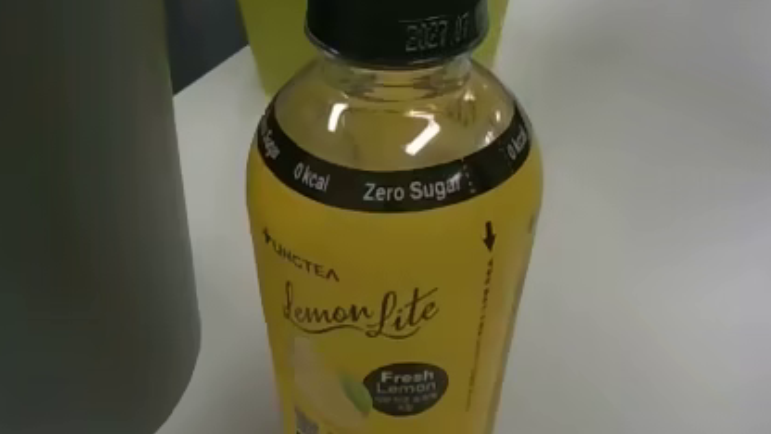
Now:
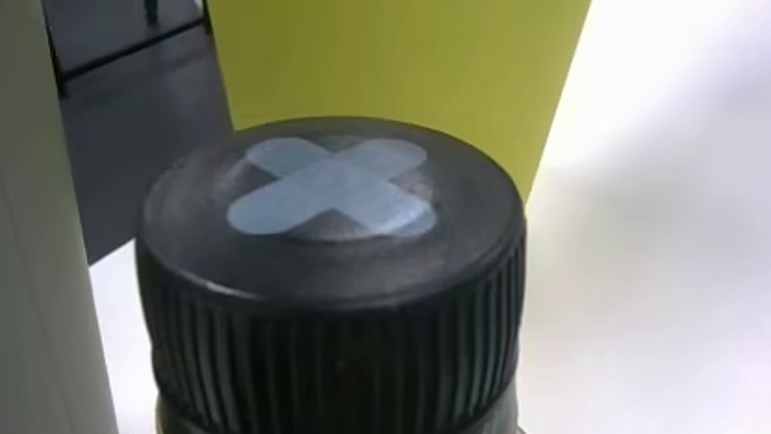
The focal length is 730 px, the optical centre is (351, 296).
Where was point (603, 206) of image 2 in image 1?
[559, 54]
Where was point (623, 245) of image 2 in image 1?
[577, 82]
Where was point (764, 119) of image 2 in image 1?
out of view
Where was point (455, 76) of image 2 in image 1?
out of view
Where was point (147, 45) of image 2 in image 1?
out of view
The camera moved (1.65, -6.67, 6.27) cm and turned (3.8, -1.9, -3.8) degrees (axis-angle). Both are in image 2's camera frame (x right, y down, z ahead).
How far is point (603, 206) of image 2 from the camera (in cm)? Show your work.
In image 1: (559, 54)
Lens distortion: small
With the camera's turn undone = (559, 54) rotated by (-3.8, 1.9, 3.8) degrees = (595, 119)
Shift in y = 119 - 206 = -87 px
Pixels from centre = 119 - 296 = -177 px
Depth = (focal length × move down - pixels from centre × move ahead) / shift = (730 × (-6.67) - (-177) × 6.27) / (-87) = (-4869.1 - (-1109.79)) / (-87) = -3759.31 / (-87) = 43.2 cm
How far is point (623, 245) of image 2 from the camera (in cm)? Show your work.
In image 1: (577, 82)
Lens distortion: small
With the camera's turn undone = (577, 82) rotated by (-3.8, 1.9, 3.8) degrees = (612, 148)
Shift in y = 148 - 245 = -97 px
Pixels from centre = 148 - 296 = -148 px
Depth = (focal length × move down - pixels from centre × move ahead) / shift = (730 × (-6.67) - (-148) × 6.27) / (-97) = (-4869.1 - (-927.96)) / (-97) = -3941.14 / (-97) = 40.6 cm
